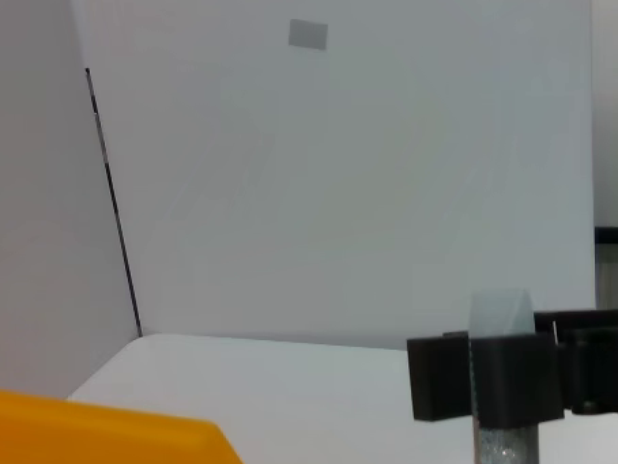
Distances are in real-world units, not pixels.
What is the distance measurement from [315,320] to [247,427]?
13.5 cm

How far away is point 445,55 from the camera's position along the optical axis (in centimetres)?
59.4

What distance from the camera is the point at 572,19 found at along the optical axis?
562 mm

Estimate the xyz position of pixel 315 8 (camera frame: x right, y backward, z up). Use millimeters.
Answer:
(5, -609, 165)

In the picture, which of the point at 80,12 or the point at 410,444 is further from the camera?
the point at 80,12

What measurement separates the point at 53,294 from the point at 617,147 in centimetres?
213.9

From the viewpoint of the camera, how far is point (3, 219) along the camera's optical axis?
60.1cm

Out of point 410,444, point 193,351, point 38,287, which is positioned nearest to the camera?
point 410,444

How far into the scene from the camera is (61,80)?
656 mm

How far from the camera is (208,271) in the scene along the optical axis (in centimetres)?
72.6

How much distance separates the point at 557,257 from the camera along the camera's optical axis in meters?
0.631

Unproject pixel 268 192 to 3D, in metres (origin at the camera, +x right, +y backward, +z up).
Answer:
(-0.033, -0.679, 0.032)

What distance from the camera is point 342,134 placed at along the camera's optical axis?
0.641 meters

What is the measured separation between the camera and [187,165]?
0.692m

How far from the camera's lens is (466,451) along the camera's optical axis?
54.8cm

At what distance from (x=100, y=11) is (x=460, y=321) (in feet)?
1.255

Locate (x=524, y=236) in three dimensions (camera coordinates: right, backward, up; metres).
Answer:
(0.163, -0.631, -0.003)

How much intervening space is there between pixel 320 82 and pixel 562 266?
0.230 meters

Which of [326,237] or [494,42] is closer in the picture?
[494,42]

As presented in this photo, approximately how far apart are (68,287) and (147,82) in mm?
179

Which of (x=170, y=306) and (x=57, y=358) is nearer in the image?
(x=57, y=358)

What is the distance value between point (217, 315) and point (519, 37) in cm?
35.0

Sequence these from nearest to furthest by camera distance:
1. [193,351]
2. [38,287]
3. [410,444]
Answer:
[410,444]
[38,287]
[193,351]
